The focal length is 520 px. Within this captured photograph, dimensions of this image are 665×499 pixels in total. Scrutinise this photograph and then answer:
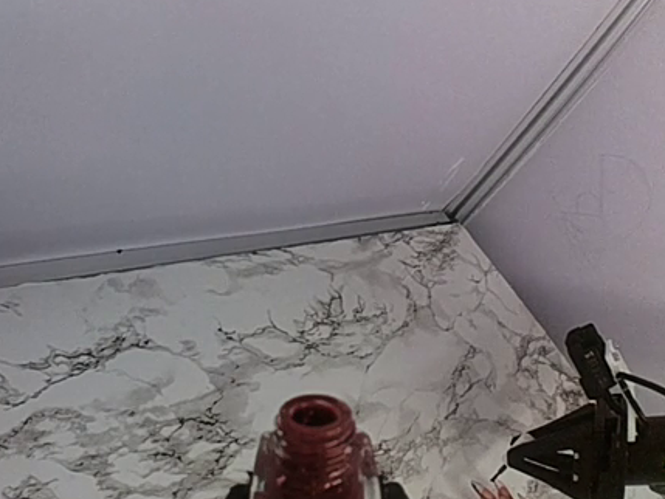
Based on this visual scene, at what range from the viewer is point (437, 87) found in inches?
20.59

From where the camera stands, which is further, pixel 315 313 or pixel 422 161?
pixel 422 161

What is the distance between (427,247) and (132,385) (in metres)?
0.43

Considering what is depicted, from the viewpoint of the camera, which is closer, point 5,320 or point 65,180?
point 5,320

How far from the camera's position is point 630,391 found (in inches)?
13.76

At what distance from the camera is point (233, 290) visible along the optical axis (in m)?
0.45

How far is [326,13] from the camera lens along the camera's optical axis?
1.187 feet

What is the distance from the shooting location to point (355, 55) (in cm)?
41.7

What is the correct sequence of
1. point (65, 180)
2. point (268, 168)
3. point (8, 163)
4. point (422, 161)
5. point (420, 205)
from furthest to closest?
point (420, 205), point (422, 161), point (268, 168), point (65, 180), point (8, 163)

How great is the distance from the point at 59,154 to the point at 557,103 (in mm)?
632

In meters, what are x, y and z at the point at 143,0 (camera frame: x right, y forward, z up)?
(-0.111, 0.271, 0.147)

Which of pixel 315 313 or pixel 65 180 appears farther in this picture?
pixel 315 313

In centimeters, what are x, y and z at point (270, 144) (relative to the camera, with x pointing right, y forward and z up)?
(-5.4, 45.1, 9.2)

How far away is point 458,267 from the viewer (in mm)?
683

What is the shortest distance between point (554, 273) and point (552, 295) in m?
0.03

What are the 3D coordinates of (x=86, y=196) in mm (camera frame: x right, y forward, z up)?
(-188, 368, 40)

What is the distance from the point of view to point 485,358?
22.80 inches

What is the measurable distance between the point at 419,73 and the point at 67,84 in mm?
330

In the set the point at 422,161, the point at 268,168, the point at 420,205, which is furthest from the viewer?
the point at 420,205

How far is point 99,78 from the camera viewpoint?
0.30 meters

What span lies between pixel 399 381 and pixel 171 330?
0.22m

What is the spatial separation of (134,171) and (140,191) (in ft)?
0.08

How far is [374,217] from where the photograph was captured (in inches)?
27.05
